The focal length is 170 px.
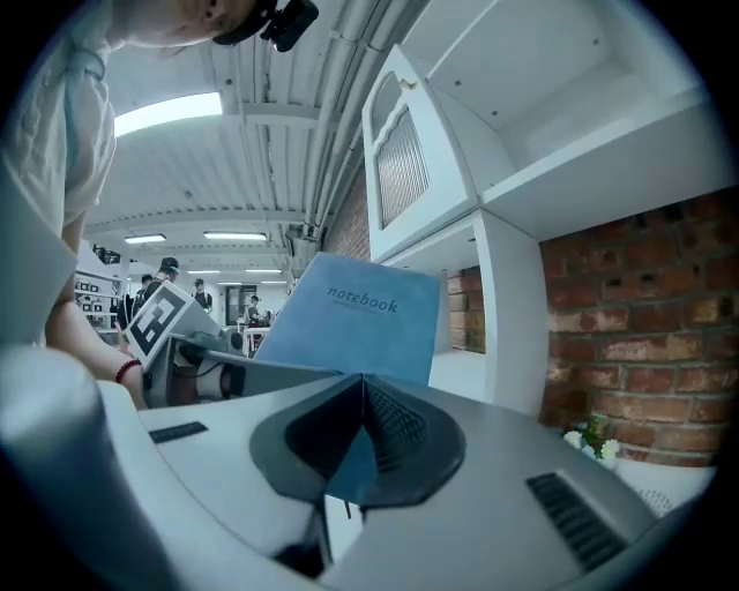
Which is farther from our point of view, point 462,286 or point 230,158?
point 230,158

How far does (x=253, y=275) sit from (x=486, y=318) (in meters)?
3.947

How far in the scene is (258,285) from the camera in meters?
3.368

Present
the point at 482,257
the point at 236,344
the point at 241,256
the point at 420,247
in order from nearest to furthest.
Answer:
the point at 236,344 → the point at 482,257 → the point at 420,247 → the point at 241,256

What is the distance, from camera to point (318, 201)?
85.64 inches

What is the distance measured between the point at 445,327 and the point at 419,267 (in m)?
0.205

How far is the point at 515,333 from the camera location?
17.7 centimetres

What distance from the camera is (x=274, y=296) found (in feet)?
11.397

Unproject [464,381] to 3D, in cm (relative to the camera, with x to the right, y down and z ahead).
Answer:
(17.0, 15.8, 26.0)

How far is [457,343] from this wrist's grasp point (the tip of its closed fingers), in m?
0.566

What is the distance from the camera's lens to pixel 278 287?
11.558 ft

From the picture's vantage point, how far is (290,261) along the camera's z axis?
321.1cm

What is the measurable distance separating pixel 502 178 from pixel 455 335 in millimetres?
495

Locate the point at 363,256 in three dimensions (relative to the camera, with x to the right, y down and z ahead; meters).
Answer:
(-0.031, -0.285, 1.434)

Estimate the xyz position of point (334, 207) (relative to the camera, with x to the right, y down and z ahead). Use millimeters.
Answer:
(-471, -1216, 2367)

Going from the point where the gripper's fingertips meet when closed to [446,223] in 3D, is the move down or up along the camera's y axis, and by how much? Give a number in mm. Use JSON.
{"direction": "up", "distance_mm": 147}

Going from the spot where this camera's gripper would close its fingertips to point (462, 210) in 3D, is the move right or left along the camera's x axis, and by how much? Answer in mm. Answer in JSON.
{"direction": "right", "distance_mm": 125}

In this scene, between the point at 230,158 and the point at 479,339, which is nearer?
the point at 479,339

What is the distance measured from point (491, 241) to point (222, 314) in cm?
451.9

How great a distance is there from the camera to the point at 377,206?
406 millimetres

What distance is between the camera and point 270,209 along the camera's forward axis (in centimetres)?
258.7

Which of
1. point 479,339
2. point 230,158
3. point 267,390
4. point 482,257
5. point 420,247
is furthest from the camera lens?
point 230,158

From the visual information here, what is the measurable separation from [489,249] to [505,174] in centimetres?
20.7

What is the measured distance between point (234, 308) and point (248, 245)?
4.737ft

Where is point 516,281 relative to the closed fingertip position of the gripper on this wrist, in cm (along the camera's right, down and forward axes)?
(20.5, -6.6, 8.3)

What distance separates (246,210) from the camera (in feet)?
8.086
